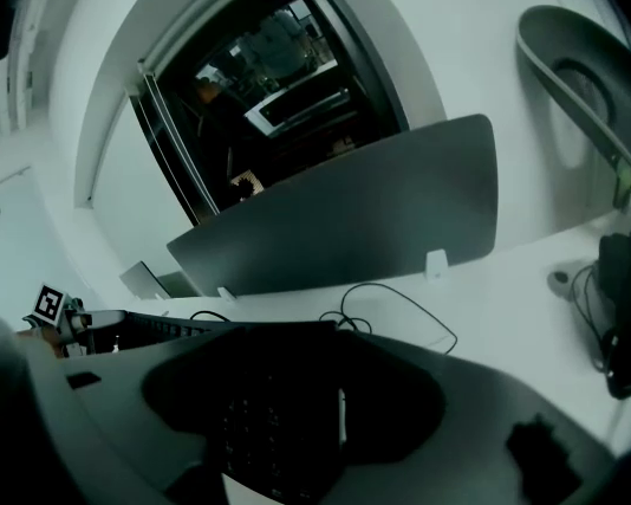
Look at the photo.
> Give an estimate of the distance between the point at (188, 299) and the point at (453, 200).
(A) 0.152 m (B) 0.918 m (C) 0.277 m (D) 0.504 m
(B) 0.918 m
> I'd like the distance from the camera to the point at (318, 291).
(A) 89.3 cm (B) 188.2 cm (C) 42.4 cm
(C) 42.4 cm
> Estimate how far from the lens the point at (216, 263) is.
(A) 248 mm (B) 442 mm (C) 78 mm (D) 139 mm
(B) 442 mm
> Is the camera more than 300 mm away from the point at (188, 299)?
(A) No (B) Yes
(B) Yes
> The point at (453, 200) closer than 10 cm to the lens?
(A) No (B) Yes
(A) No
